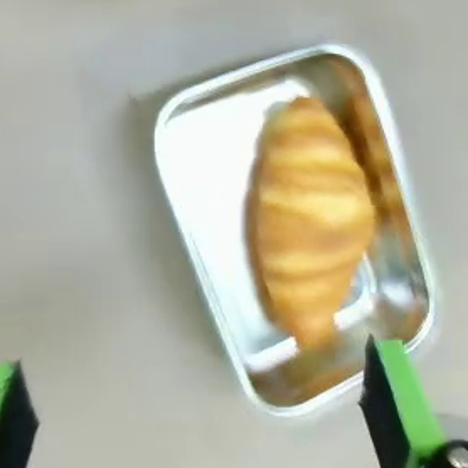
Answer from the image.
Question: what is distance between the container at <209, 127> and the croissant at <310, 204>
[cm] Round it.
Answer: 7cm

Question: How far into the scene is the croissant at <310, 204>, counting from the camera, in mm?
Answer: 323mm

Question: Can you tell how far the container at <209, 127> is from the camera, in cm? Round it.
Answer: 35cm

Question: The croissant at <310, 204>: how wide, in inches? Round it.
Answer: 3in

